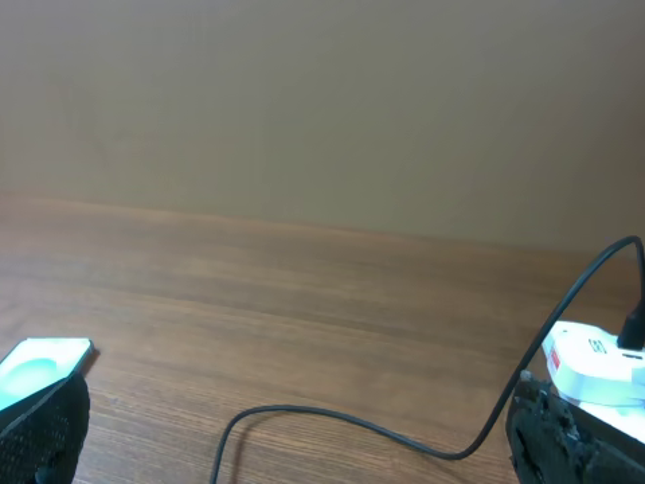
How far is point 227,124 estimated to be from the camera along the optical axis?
0.61 metres

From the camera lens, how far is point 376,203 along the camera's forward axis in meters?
0.62

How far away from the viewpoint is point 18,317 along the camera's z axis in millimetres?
417

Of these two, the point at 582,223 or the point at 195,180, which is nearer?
the point at 582,223

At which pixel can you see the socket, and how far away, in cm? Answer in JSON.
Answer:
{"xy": [606, 370], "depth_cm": 30.8}

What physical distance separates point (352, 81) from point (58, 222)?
47.4 cm

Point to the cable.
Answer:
(427, 451)

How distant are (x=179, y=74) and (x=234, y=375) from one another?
43.0 cm

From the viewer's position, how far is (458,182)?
58.4 cm

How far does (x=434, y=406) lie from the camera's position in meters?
0.34

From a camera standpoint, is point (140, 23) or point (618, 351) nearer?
point (618, 351)

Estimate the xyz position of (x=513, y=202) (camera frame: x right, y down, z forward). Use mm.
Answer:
(250, -52, 582)

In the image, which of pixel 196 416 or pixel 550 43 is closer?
pixel 196 416

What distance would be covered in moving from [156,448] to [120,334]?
0.14 metres

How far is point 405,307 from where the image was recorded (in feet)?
1.52

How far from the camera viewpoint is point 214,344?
0.40 meters

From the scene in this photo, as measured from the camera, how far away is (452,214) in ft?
1.98

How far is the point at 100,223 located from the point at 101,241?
70 mm

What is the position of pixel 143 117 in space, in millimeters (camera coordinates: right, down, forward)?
(-264, -183, 626)
